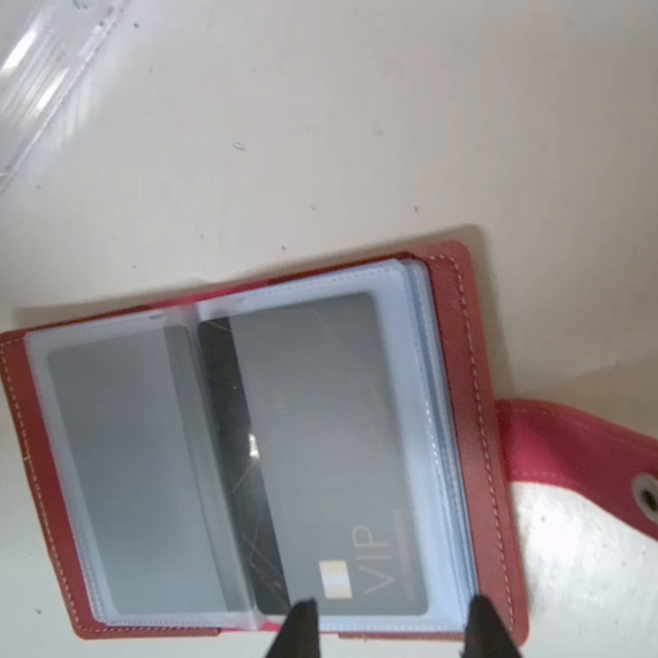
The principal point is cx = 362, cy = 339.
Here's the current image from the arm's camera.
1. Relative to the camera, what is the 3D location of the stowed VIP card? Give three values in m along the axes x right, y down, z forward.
-0.024, 0.009, 0.148
